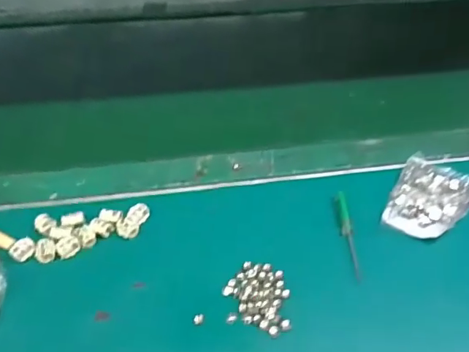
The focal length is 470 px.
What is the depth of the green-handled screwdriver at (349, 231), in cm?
53.4
